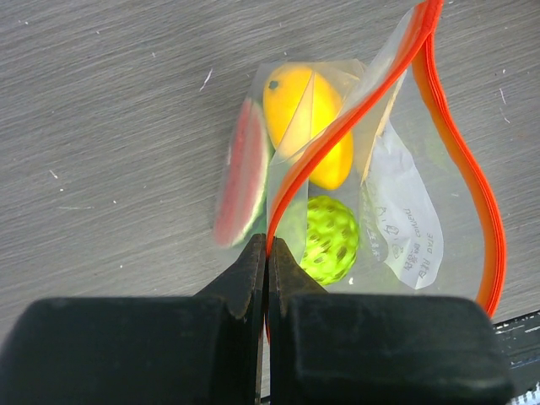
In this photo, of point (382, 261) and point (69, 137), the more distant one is point (382, 261).
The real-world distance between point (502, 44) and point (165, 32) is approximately 341 millimetres.
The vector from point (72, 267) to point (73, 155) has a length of 124 millimetres.
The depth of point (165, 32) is 320 millimetres.
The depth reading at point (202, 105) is 336 millimetres.
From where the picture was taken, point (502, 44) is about 337 millimetres away.
